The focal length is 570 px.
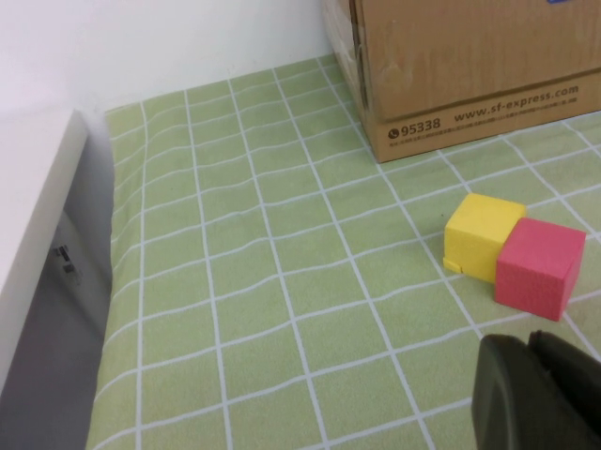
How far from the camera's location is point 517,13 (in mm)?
381

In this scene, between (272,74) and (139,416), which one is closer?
(139,416)

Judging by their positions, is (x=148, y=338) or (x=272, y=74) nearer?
(x=148, y=338)

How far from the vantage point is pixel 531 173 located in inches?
16.20

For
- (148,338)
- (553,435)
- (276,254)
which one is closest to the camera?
(553,435)

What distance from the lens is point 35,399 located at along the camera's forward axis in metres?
0.657

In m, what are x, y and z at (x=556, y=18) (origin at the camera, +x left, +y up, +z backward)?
(-0.176, 0.146, -0.388)

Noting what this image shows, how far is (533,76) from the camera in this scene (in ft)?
1.366

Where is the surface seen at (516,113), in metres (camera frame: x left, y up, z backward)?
(-0.168, 0.091, -0.438)

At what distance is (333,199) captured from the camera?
0.432 metres

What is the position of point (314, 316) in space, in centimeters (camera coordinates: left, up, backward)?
(-1.0, -5.2, -34.9)

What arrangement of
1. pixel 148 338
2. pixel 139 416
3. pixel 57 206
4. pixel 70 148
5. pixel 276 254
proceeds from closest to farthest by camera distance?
pixel 139 416 → pixel 148 338 → pixel 276 254 → pixel 57 206 → pixel 70 148

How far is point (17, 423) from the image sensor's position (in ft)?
2.095

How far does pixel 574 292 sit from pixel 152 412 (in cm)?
24.8

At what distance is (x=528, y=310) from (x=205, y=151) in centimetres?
31.4

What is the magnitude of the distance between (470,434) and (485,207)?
0.442 ft

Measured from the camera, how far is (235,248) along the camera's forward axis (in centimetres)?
40.9

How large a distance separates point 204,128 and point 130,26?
13.1cm

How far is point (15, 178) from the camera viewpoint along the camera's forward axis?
52.3cm

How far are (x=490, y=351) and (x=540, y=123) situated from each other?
15.44 inches

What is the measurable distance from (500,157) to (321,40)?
0.869ft

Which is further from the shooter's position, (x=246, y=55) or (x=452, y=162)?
(x=246, y=55)

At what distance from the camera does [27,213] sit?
0.475 metres
